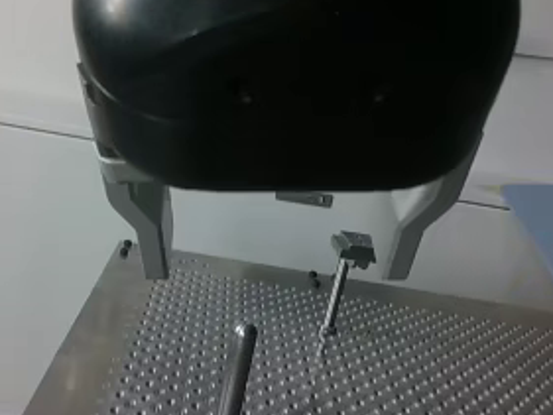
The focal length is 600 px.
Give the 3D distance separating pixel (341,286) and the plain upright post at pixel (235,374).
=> 355 mm
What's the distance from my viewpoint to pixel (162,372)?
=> 491 mm
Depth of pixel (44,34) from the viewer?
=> 1333 mm
